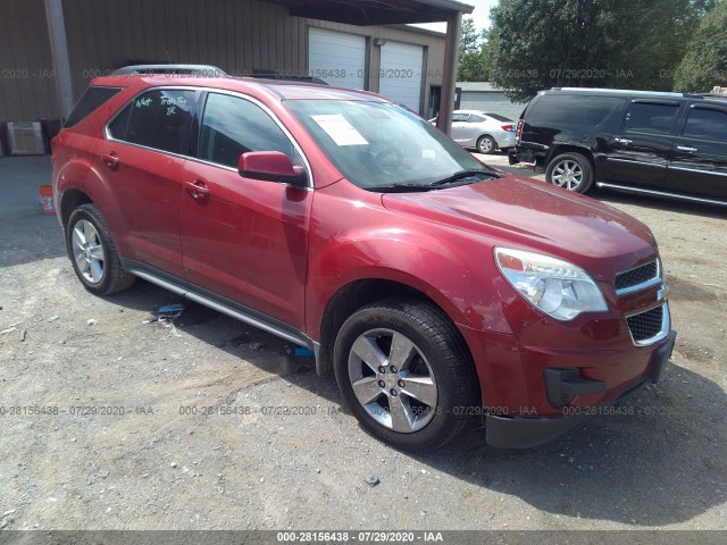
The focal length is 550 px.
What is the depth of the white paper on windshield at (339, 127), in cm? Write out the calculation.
Edge pixels: (311, 116), (368, 143)
Physical size ≈ 38.1 cm
Size in the image = √((368 - 311)² + (143 - 116)²) = 63 px
Depth = focal length × physical size / size in the image = 550 × 38.1 / 63 = 332.6 cm
